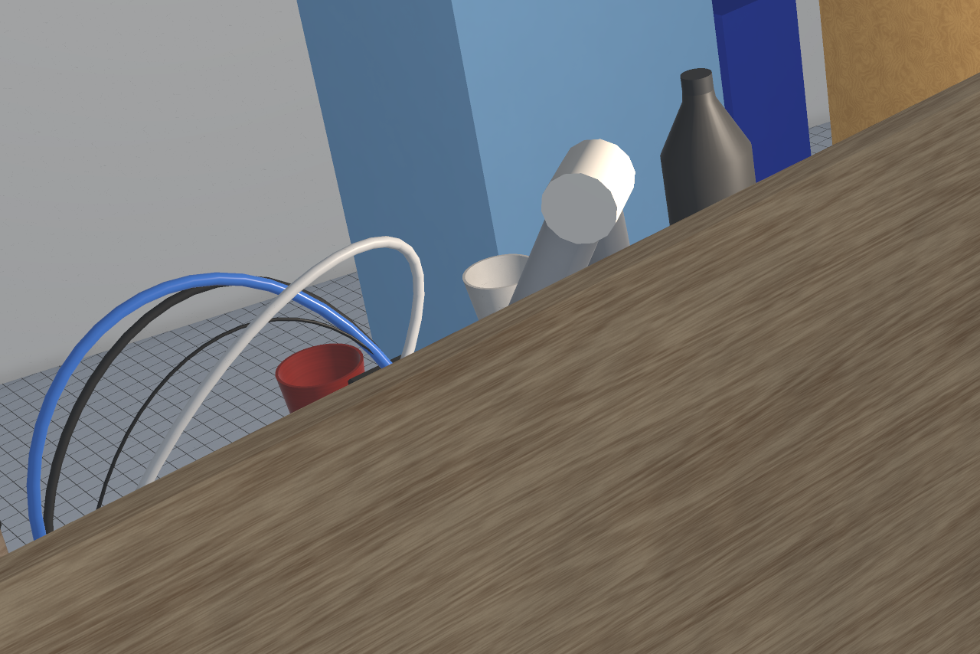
Operator: depth of pixel x=347, y=379
Robot: Looks like 5.9 ft.
Operator: Is pixel x=318, y=480 more in the foreground than pixel x=499, y=266?
Robot: yep
Operator: Tell me the distance from the viewpoint to pixel x=806, y=340.
Robot: About 3.6 ft from the camera.
Operator: Along the camera's viewing axis, how much farther is pixel x=300, y=357 than pixel x=576, y=145?
Robot: By about 1.0 ft.
Operator: Give the depth of pixel x=341, y=462 relative to the camera.
Robot: Around 3.0 ft.
Operator: how far apart pixel x=300, y=357 and pixel x=318, y=480
Robot: Roughly 3.1 ft in a straight line.
